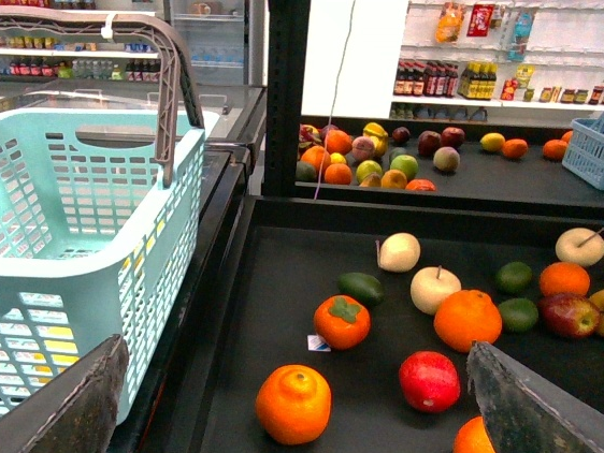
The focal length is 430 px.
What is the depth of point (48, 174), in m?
0.57
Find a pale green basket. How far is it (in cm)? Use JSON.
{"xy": [46, 247], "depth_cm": 59.5}
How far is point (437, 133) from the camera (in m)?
1.61
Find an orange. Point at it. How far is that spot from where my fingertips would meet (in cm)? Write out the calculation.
Where the fingertips would meet: at (296, 351), depth: about 10.2 cm
Orange: at (292, 404), depth: about 48.3 cm
Forward = object depth - fingertip depth = 48.3 - 10.2 = 38.1 cm
Right of the fingertips: about 2.9 cm
Down from the fingertips: about 14.0 cm
Total distance = sqrt(forward^2 + right^2 + down^2) = sqrt(38.1^2 + 2.9^2 + 14.0^2) = 40.7 cm
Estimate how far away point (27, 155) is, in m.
0.55
